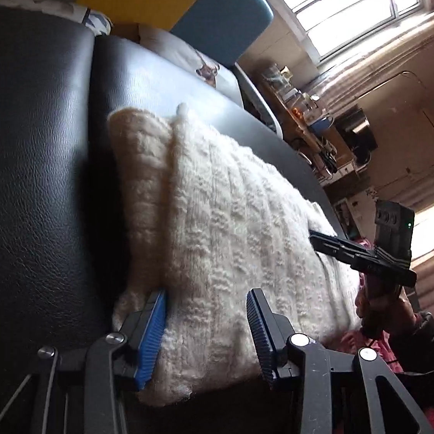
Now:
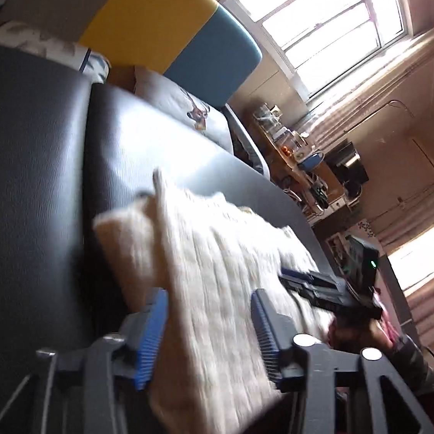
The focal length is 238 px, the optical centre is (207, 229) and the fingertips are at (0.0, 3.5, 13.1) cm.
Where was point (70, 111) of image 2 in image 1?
[73, 60]
